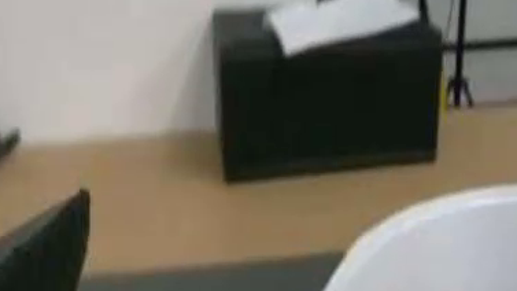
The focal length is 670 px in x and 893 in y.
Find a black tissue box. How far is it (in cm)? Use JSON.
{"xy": [339, 106], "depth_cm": 60.8}
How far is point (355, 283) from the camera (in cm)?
30.1
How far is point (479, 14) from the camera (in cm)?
314.4
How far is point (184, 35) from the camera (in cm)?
68.8
